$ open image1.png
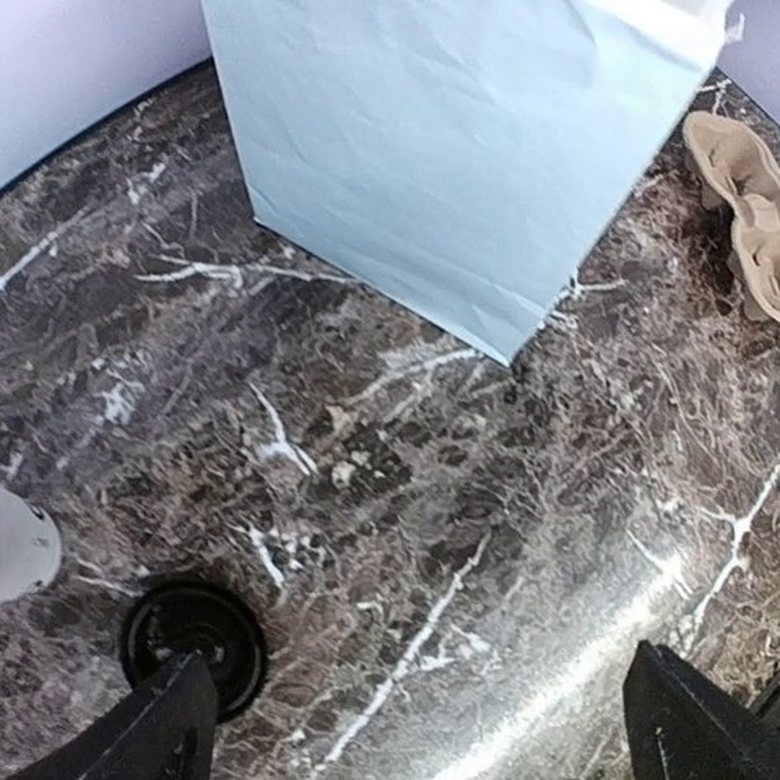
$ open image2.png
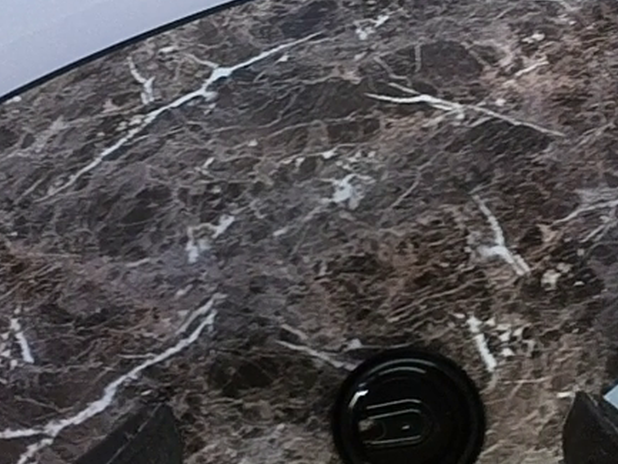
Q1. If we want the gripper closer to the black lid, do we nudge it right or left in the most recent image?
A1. right

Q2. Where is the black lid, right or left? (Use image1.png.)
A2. left

